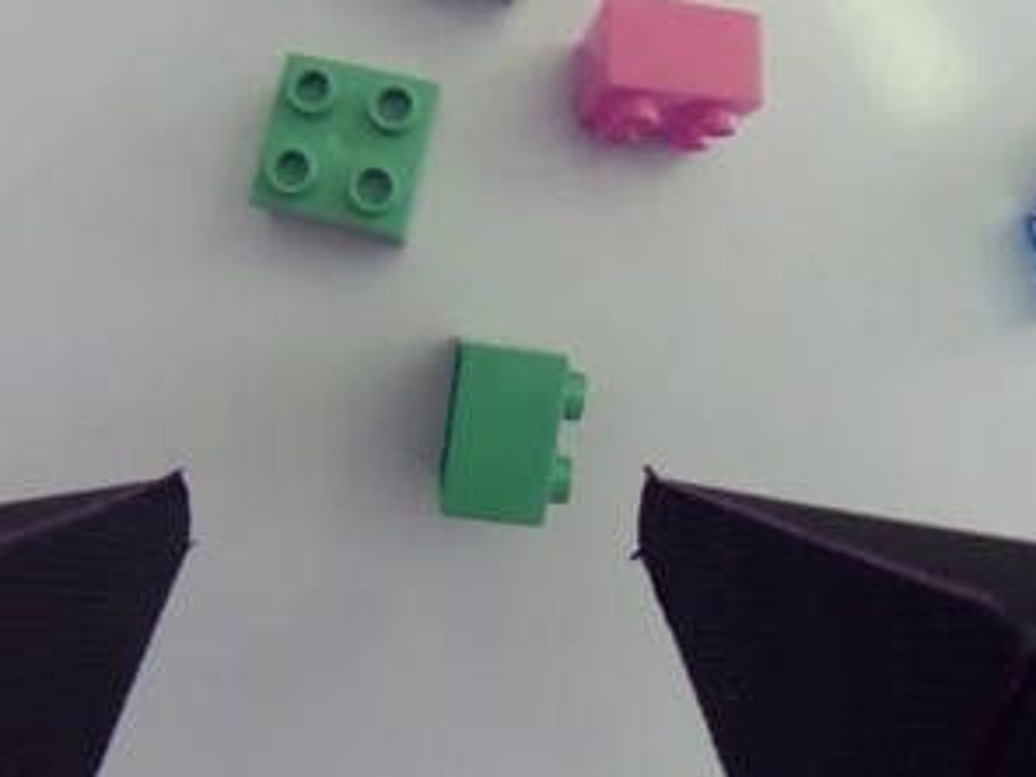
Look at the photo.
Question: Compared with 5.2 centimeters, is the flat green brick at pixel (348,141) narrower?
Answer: Yes

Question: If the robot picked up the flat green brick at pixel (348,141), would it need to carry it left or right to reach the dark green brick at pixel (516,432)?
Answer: right

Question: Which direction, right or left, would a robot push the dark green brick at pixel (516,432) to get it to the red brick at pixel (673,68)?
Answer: right

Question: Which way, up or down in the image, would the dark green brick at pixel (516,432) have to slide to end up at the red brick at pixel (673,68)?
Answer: up

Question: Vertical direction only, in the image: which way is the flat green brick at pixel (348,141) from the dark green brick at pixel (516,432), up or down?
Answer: up

